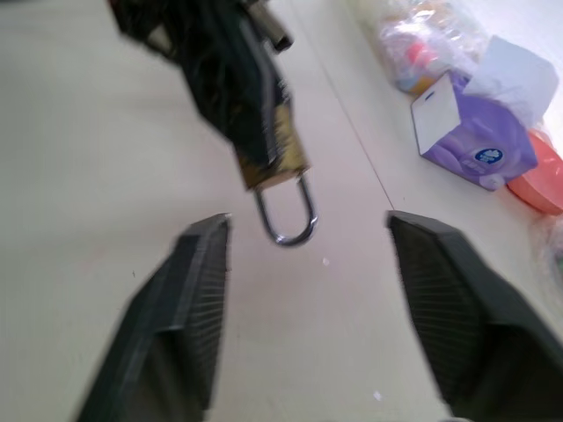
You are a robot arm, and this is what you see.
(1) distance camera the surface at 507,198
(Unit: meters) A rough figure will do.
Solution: ~0.39 meters
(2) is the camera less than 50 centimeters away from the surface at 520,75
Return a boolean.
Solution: true
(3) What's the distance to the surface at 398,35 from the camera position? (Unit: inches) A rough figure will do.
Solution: ~16 inches
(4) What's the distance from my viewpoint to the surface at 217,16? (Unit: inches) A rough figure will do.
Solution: ~4 inches
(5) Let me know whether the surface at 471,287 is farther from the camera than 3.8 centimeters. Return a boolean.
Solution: true
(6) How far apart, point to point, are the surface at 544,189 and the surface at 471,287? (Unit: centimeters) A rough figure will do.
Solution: ~42 centimeters
